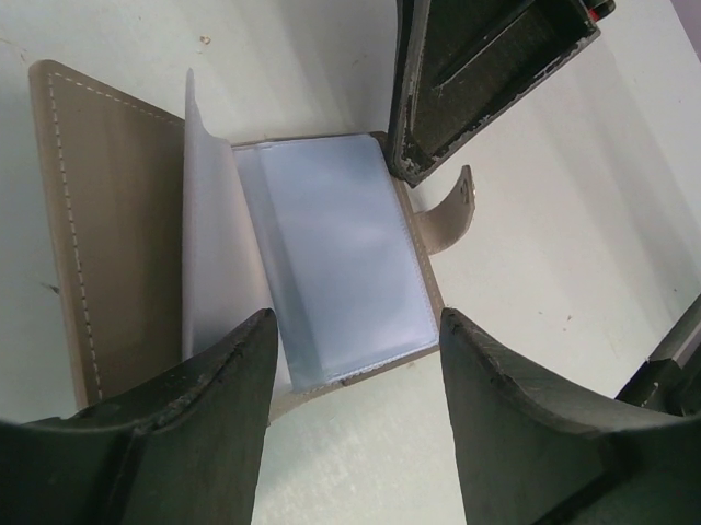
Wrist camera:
Pixel (204, 375) sits 9.2 cm from the camera.
Comparing pixel (78, 350) with pixel (271, 189), the object at greater depth is pixel (271, 189).
Of the pair pixel (301, 23) and pixel (173, 147), the one farther out is pixel (301, 23).
Measured from the camera, pixel (435, 410) is 20.6 cm away.
The distance from pixel (435, 410) to pixel (588, 177) is 20.7 cm.
Pixel (588, 177) appears at a camera distance of 31.6 cm.
